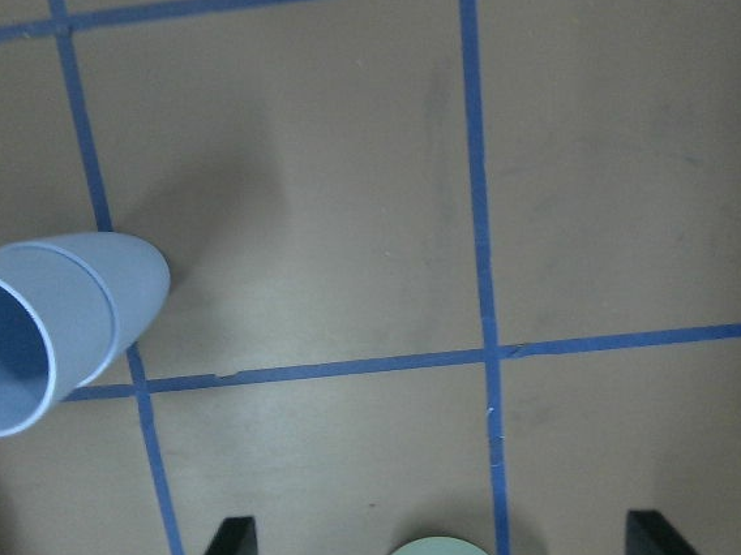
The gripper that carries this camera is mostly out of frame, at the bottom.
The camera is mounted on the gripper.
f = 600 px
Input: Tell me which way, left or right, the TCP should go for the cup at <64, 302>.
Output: left
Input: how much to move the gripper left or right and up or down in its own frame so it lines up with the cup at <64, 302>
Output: 16 centimetres to the left / 5 centimetres up
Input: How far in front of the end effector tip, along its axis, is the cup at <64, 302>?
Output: approximately 12 centimetres
